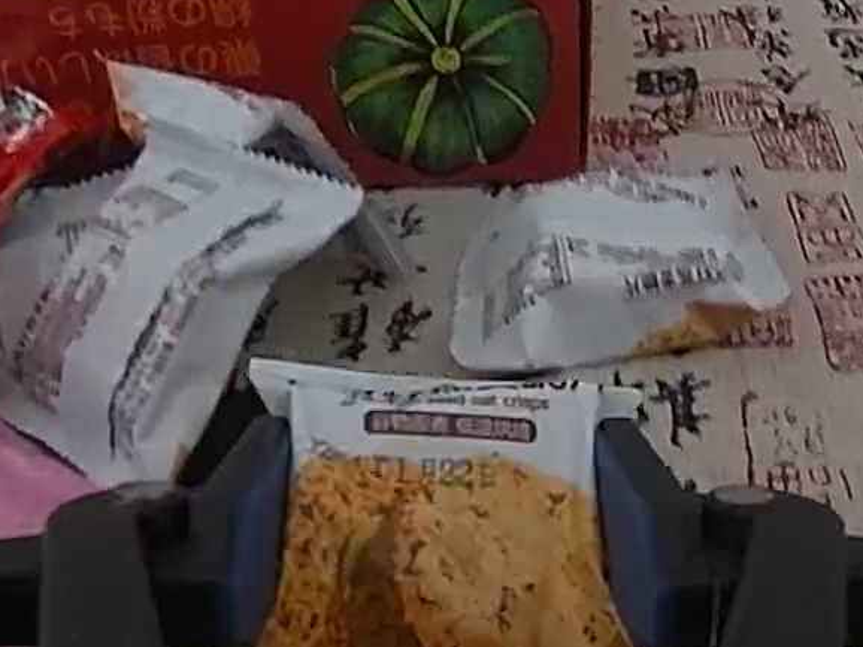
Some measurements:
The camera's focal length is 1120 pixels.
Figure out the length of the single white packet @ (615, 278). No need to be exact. 3 inches
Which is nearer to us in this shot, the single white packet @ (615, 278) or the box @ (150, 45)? The single white packet
